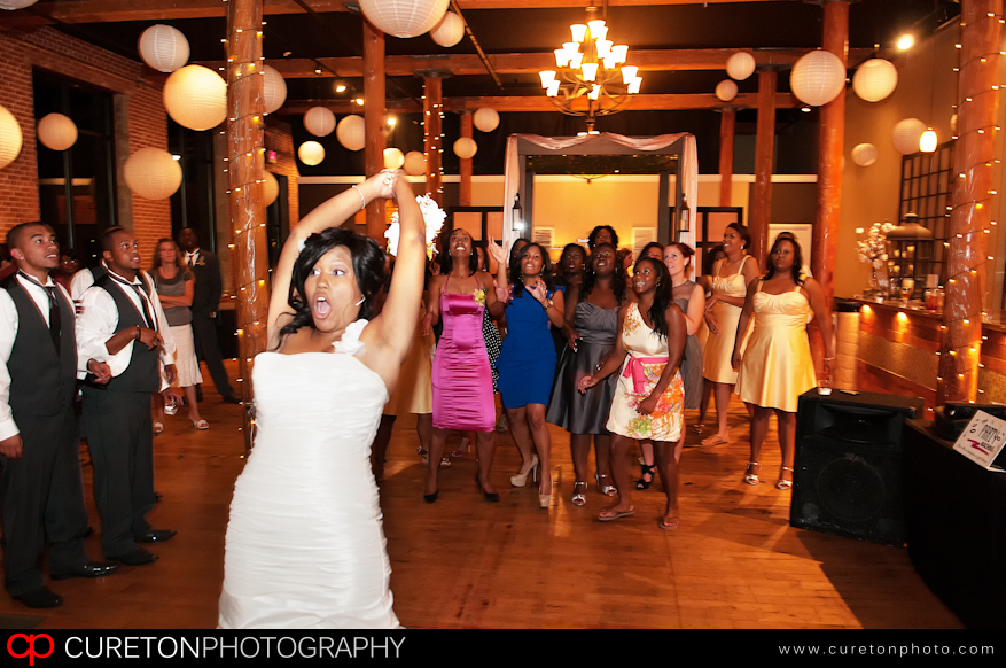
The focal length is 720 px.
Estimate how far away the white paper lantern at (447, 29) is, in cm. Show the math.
Edge pixels: (460, 16), (437, 44)
Real span ≈ 30.0 cm
Span in the image = sqrt((460 - 437)^2 + (44 - 16)^2) = 36 px
Distance = focal length * real span / span in the image = 720 * 30.0 / 36 = 600.0 cm
